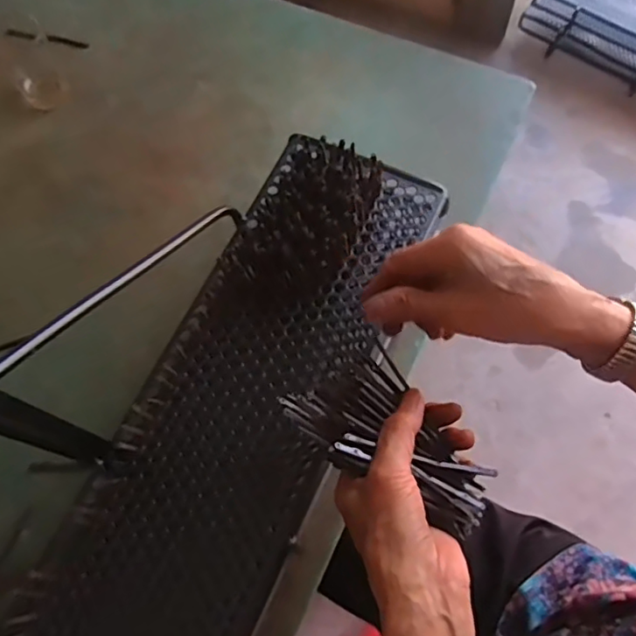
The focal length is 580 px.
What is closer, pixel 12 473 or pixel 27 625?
pixel 27 625

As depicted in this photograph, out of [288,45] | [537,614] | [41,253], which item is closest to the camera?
[537,614]

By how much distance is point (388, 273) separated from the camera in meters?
0.376

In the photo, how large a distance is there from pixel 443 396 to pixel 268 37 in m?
0.682

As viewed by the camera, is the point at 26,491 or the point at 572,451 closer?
the point at 26,491

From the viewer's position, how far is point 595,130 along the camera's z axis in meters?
1.420

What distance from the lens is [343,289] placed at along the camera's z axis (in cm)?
45.3

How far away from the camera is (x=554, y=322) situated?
32.7 cm

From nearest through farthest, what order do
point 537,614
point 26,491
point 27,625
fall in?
point 27,625 → point 537,614 → point 26,491

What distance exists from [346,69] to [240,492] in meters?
0.468

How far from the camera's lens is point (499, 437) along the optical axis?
108.0cm

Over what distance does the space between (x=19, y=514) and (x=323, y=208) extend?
35.6cm

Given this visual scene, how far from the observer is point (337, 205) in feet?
1.470

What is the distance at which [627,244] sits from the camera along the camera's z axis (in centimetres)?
122.7

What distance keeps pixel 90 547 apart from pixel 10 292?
294 millimetres

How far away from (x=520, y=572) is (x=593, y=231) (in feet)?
3.167

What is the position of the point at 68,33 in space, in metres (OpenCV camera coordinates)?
(-0.278, -0.319, 0.683)

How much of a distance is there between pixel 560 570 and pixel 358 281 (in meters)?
0.293

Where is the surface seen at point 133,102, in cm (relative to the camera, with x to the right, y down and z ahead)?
(-19.9, -23.3, 65.4)

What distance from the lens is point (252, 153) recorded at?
0.615m

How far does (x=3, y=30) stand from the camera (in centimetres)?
69.2

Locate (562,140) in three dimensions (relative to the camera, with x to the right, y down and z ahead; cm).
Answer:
(58.6, -42.6, 137.9)

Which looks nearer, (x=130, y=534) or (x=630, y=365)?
(x=630, y=365)
